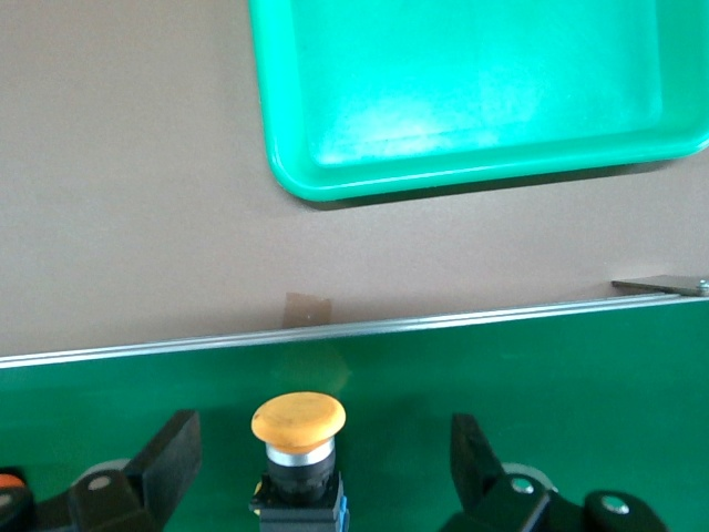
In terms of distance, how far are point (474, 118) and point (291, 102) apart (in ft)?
0.360

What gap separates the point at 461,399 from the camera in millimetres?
196

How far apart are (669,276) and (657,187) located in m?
0.054

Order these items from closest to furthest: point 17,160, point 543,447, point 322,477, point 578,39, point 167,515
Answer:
point 167,515
point 322,477
point 543,447
point 578,39
point 17,160

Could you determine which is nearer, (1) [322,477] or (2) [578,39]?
(1) [322,477]

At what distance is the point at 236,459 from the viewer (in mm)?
202

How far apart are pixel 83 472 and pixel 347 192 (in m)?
0.193

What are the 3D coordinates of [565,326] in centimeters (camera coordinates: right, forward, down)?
(9.4, 19.3, 2.6)

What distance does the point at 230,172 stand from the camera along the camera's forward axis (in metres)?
0.267

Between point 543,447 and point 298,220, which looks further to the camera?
point 298,220

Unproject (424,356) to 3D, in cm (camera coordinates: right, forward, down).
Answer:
(3.1, 19.6, 4.0)

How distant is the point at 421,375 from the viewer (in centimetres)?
19.6

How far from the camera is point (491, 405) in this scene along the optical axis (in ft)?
0.643

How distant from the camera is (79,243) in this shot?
273mm

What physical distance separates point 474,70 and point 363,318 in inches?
6.49

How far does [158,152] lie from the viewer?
0.880ft

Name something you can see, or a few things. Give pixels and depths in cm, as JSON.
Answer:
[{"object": "yellow button", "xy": [296, 427], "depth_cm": 16.2}]

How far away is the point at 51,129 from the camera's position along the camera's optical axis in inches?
10.64
